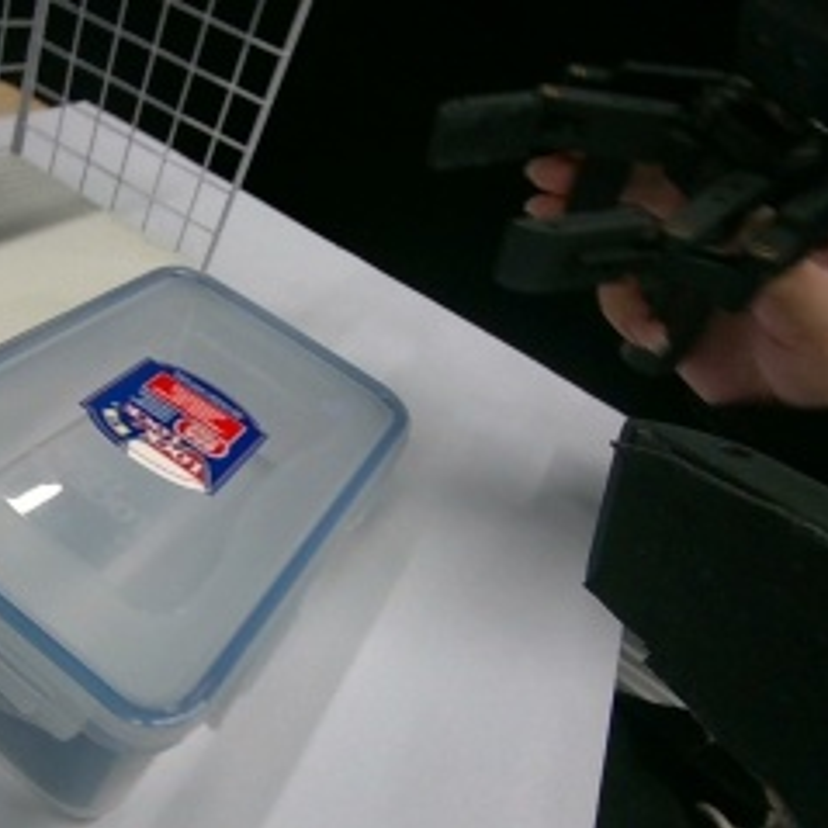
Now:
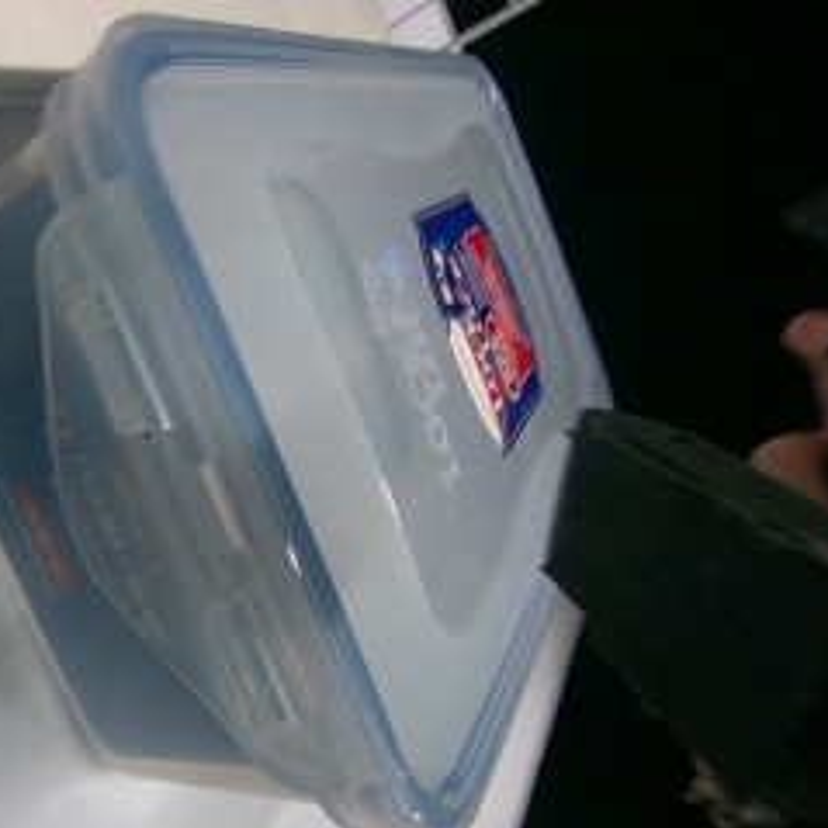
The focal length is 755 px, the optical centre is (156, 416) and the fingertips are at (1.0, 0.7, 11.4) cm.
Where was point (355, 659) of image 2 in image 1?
[55, 649]
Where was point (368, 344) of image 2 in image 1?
[63, 504]
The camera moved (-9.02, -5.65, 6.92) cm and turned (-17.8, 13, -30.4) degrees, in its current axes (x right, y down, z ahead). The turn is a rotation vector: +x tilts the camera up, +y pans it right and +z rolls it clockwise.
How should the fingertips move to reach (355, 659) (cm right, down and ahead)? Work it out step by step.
Same point in image 1: (55, 649)
Lens distortion: small
Without the rotation = (55, 649) rotated by (17.8, -13, 30.4) degrees = (-163, 293)
Parallax in x = -163 - 355 = -518 px
Pixels from centre = -163 - 156 = -319 px
Depth = (focal length × move right - pixels from centre × move ahead) / parallax = (755 × (-9.02) - (-319) × 6.92) / (-518) = (-6810.1 - (-2207.48)) / (-518) = -4602.62 / (-518) = 8.9 cm
Right of the camera = (x - centre x) × depth / focal length = (355 - 156) × 8.9 / 755 = 2.3 cm
Down from the camera = (y - centre y) × depth / focal length = (659 - 416) × 8.9 / 755 = 2.9 cm
From the fingertips = (right, down, depth) - fingertips = (2.3, 2.9, 8.9) - (1.0, 0.7, 11.4) = (1.3, 2.2, -2.5) cm
Would the fingertips close on that exact spot? maybe
